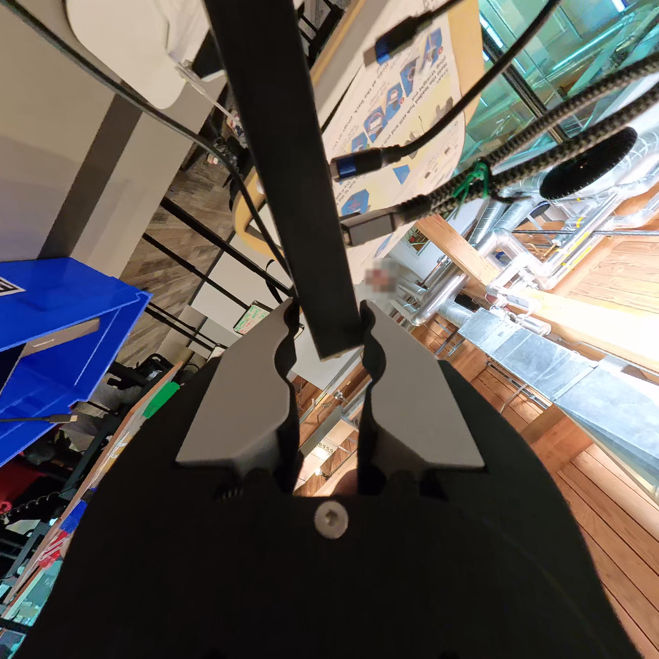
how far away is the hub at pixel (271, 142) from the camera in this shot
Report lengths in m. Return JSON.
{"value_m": 0.083}
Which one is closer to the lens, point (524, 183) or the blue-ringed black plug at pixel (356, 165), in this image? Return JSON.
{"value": "blue-ringed black plug at pixel (356, 165)"}
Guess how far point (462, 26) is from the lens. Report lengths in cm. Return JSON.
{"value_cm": 29.2}
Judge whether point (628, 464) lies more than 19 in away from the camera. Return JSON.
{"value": true}
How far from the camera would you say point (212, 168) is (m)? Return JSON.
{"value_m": 2.388}
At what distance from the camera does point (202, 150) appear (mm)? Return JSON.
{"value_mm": 1722}
